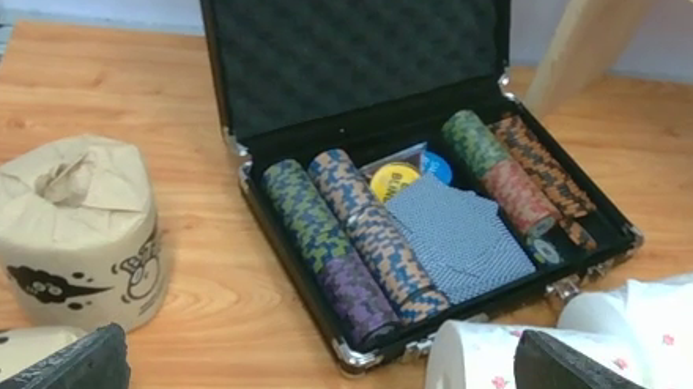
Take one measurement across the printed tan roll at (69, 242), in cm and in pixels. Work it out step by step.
True size ~ 10.2 cm
Endpoints: (1, 264), (156, 216)
Size in pixels = sqrt((156 - 1)**2 + (264 - 216)**2) = 162 px
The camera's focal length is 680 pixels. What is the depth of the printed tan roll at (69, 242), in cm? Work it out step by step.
Depth = focal length * true size / size in pixels = 680 * 10.2 / 162 = 42.8 cm
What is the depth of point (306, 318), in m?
0.541
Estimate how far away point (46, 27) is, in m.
0.700
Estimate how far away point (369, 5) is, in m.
0.592
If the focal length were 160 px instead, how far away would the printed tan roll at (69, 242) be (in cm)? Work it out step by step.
Depth = focal length * true size / size in pixels = 160 * 10.2 / 162 = 10.1 cm
